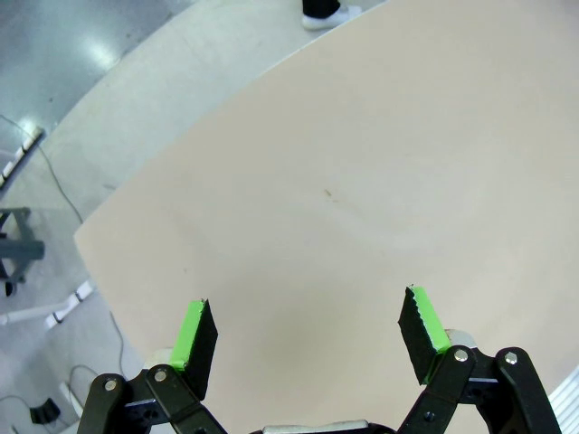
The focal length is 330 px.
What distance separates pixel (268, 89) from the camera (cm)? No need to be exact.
Around 39 cm.
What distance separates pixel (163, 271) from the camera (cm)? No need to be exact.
Around 39 cm.
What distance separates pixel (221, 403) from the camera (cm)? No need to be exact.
Around 37 cm.
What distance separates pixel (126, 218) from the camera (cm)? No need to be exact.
Around 41 cm.
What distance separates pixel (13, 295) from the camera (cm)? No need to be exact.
Around 151 cm.
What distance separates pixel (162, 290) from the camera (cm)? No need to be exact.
Around 39 cm.
